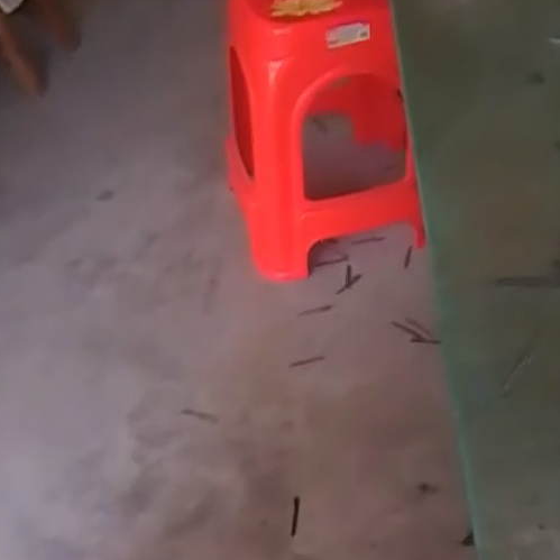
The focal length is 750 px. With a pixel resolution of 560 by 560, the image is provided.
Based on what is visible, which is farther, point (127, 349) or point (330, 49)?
point (127, 349)

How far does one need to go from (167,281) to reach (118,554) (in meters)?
0.598

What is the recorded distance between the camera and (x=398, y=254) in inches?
61.13

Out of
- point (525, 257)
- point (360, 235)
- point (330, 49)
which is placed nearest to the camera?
point (525, 257)

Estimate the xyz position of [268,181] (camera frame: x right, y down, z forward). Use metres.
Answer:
(-0.022, -0.194, 1.530)

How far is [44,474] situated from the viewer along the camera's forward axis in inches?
47.58

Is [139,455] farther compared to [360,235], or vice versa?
[360,235]

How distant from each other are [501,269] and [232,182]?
3.758 ft

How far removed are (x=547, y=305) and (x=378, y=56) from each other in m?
0.832

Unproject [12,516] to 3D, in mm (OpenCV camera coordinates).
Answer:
(-423, 374, 1169)

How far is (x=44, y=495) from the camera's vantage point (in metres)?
1.184

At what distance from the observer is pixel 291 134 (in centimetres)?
137.6

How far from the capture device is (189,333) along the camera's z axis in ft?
4.596

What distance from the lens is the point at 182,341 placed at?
4.511 ft

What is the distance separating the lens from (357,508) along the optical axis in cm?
110.4

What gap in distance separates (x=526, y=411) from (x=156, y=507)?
78.8cm

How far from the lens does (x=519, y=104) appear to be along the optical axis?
758 millimetres

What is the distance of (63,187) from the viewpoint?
5.753 ft

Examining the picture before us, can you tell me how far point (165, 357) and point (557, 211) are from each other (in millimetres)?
853

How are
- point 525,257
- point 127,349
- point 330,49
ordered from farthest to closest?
point 127,349, point 330,49, point 525,257

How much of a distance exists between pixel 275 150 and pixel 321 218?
0.160 metres

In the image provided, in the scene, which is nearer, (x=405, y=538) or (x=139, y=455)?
(x=405, y=538)

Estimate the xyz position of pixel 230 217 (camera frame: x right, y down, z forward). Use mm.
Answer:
(-106, -133, 1646)
